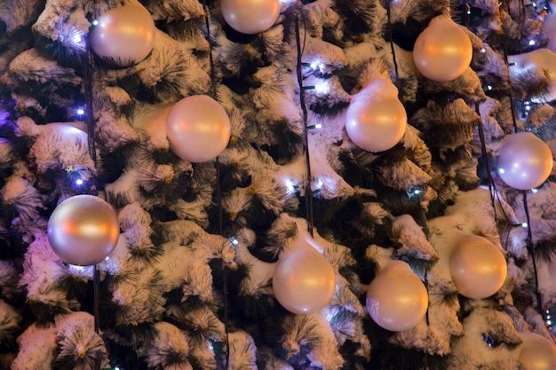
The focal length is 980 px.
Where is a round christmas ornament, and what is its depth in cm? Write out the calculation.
Location: (304, 279)
Opposite edges: (303, 314), (304, 237)
Size in pixels = sqrt((304 - 303)^2 + (314 - 237)^2) = 77 px
Actual size: about 17.0 cm
Distance from the camera = focal length * actual size / size in pixels = 980 * 17.0 / 77 = 216.4 cm
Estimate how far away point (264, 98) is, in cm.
232.8
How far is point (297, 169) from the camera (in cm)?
235.1
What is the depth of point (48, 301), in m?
1.969
